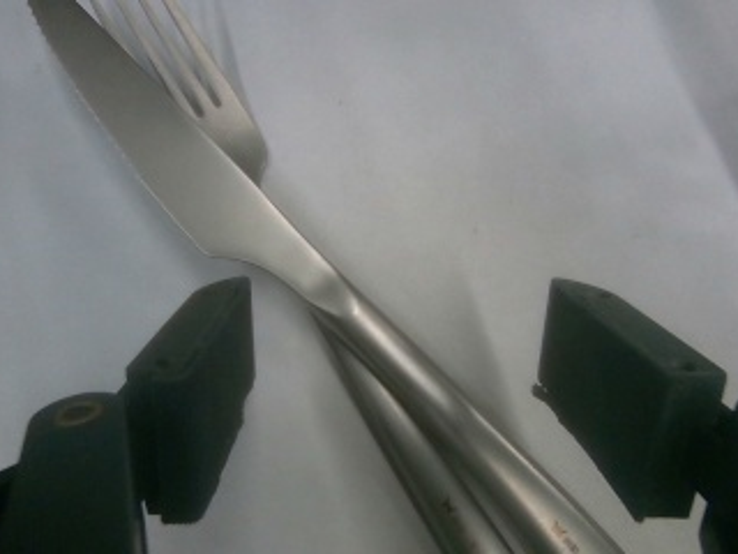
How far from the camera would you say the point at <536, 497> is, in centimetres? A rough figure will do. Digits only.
12
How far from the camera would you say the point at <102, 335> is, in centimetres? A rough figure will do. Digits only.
13
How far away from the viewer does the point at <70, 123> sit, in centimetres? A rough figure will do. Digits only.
14
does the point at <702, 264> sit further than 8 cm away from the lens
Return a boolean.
true
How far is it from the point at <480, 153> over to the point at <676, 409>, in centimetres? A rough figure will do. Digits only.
10
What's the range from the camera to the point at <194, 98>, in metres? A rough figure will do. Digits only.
0.14
